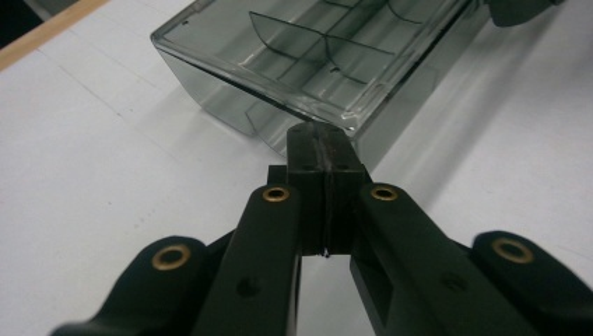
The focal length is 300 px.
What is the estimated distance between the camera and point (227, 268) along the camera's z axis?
5.6cm

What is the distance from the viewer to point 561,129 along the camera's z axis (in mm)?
134

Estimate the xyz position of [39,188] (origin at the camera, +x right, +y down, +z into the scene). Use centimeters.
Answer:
(-15.1, 1.1, 17.6)

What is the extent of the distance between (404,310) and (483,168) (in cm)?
10.1

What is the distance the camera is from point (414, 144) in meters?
0.144

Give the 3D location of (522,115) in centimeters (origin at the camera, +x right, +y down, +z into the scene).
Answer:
(10.5, -2.5, 14.1)

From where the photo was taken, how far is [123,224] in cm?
15.1

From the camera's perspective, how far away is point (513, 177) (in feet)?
0.416

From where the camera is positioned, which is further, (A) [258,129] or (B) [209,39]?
(B) [209,39]

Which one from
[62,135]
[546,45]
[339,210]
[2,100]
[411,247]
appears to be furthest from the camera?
[2,100]

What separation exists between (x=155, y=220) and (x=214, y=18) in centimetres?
11.4

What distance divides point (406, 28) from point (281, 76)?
0.269ft

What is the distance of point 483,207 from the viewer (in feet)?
0.402

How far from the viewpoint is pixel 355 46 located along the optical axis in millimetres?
182

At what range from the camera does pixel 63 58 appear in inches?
9.89

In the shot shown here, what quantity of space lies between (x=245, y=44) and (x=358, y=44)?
2.83 inches

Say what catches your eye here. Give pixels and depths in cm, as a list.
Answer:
- box [315, 56]: 16.5 cm

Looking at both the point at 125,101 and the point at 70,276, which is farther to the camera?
the point at 125,101
